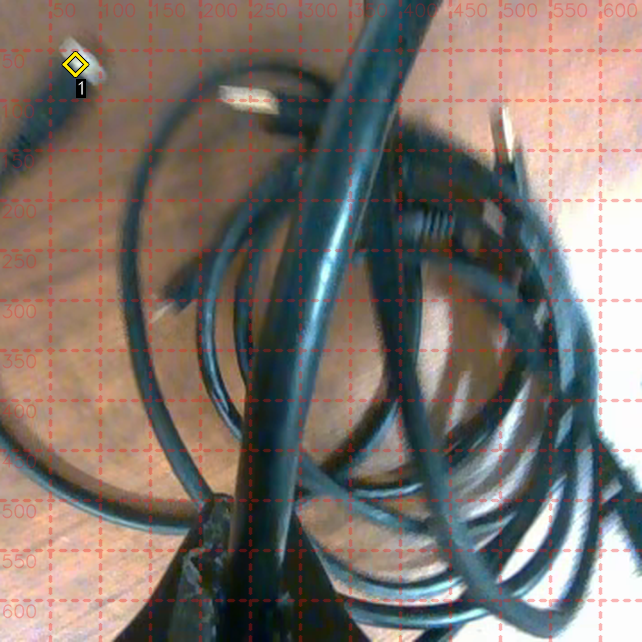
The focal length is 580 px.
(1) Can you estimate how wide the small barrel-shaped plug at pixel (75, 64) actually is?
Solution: 1.5 cm
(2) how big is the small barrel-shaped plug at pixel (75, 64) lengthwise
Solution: 4.2 cm
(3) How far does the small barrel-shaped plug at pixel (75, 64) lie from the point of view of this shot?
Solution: 19.3 cm
